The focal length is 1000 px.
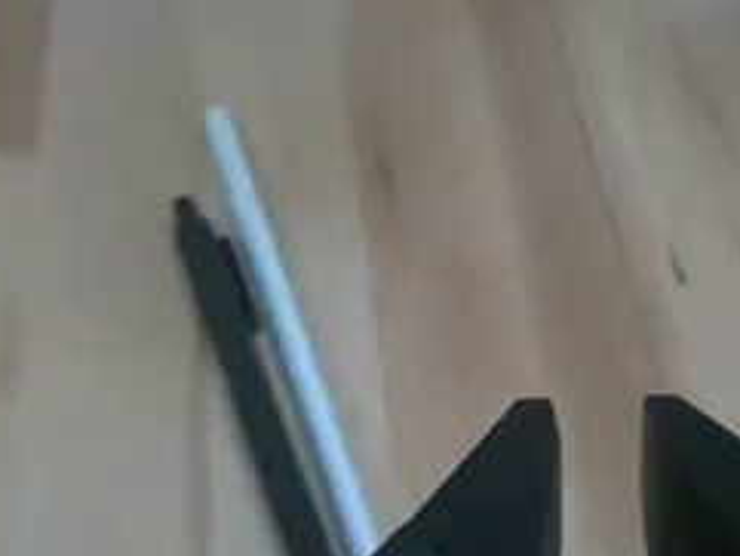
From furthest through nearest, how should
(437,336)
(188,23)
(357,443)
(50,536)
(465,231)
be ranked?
(188,23)
(465,231)
(437,336)
(357,443)
(50,536)

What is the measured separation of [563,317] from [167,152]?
12.2 centimetres

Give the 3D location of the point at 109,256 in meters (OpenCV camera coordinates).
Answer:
(-0.067, -0.006, 0.270)

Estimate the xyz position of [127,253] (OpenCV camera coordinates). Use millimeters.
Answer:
(-62, -7, 272)

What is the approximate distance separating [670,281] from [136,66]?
0.173 metres

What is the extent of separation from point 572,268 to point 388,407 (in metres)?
0.073

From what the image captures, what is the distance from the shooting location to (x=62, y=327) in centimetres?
25.7

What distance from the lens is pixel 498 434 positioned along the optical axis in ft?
0.309

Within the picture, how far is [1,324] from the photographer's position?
0.839 ft

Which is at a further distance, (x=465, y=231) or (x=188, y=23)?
(x=188, y=23)

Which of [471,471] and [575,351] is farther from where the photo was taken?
[575,351]

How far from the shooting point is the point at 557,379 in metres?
0.267

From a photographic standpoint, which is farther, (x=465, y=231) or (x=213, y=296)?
(x=465, y=231)

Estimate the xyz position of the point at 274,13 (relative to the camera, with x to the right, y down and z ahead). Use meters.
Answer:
(-0.030, -0.086, 0.331)

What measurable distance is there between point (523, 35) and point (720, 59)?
7.5 cm

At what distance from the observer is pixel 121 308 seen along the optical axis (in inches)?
10.34

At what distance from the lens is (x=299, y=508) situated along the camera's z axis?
0.236 m

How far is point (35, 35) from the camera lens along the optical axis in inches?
12.24

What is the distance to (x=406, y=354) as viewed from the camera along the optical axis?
26.6 centimetres

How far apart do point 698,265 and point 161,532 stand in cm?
17.1

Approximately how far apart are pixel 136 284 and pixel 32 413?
4.2 centimetres

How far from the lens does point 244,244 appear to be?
0.278 meters

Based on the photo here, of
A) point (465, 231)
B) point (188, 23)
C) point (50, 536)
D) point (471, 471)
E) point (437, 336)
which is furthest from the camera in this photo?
point (188, 23)
